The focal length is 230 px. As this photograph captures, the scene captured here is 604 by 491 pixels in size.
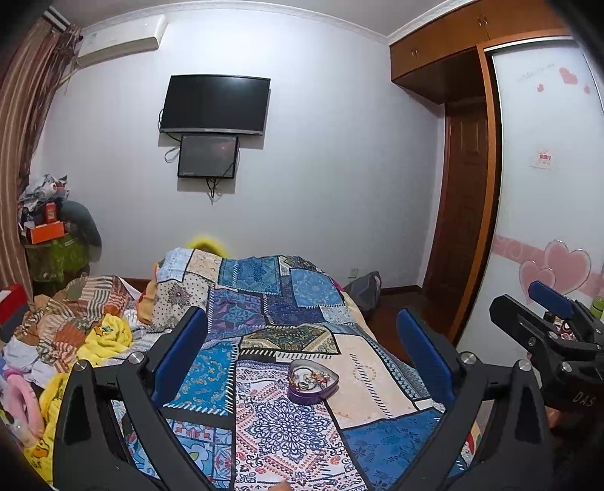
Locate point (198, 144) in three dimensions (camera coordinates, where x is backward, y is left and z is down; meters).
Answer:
(-1.308, 0.680, -0.643)

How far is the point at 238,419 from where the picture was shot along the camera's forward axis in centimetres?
28.8

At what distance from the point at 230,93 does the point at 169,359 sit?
1.659 m

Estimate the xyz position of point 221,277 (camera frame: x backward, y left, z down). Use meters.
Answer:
(-0.885, 0.324, 0.135)

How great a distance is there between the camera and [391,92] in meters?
1.644

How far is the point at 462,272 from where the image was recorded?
1.663 metres

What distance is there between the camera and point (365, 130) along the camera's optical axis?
65.97 inches

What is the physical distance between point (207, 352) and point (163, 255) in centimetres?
132.7

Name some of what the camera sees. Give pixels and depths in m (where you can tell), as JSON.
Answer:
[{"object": "purple heart-shaped tin", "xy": [312, 386], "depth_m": 0.369}, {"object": "TV", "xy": [215, 104], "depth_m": 1.268}, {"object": "wardrobe", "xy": [547, 189]}, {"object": "patchwork bedspread", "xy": [287, 302], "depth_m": 0.858}, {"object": "wooden door", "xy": [461, 227], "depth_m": 1.708}]

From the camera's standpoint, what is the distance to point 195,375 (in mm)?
366

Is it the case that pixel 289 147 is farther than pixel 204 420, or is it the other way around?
pixel 289 147

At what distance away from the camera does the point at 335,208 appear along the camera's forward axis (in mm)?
1775

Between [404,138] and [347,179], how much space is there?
0.720 metres

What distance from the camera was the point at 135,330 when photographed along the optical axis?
23.38 inches

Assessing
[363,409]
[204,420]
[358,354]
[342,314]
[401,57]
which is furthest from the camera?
[401,57]

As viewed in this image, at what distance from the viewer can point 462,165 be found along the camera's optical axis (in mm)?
1656

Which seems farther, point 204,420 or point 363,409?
point 363,409

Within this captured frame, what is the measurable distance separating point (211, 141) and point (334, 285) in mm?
1169
